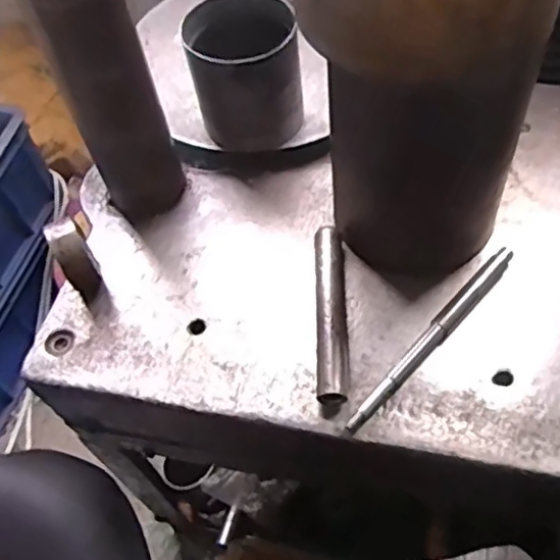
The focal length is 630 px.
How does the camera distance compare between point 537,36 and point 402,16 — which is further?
point 537,36

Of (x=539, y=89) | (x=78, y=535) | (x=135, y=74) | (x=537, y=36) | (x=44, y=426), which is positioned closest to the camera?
(x=537, y=36)

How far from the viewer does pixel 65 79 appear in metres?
0.448

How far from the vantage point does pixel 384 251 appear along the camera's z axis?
0.474m

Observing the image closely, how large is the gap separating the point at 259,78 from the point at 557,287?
275 millimetres

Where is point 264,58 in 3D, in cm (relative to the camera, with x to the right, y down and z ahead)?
(-1.0, -16.1, 47.3)

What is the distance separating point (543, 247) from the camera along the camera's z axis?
49.1cm

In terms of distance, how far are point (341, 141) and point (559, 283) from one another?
0.200m

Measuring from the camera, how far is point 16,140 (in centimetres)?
87.1

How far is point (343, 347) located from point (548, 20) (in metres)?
0.233

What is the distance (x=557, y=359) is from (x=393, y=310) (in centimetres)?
12.2

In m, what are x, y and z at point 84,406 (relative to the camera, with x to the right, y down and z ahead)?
(-0.146, 0.096, 0.485)

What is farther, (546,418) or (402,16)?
(546,418)

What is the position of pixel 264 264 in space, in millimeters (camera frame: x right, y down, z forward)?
(-11, -11, 504)

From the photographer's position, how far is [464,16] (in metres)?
0.293

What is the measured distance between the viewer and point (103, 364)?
1.534 feet

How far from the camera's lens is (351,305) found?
47.1 cm

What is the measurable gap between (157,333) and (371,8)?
0.275 metres

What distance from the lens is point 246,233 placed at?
52.4 centimetres

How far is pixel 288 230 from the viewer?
52.3 centimetres

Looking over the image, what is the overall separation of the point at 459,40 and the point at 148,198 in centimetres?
29.5

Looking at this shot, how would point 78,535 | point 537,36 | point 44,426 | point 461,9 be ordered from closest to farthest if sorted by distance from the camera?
point 461,9
point 537,36
point 78,535
point 44,426
